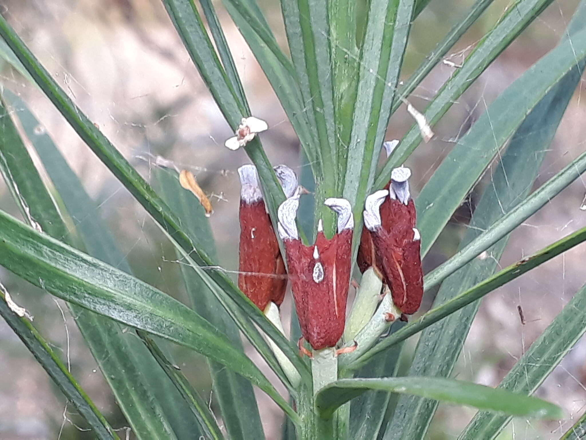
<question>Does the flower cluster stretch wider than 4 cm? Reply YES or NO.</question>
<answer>NO</answer>
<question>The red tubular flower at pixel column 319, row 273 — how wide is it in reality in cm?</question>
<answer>0.6 cm</answer>
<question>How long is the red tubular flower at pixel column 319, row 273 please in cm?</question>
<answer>1.6 cm</answer>
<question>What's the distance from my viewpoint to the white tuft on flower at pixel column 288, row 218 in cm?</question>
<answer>8.0 cm</answer>
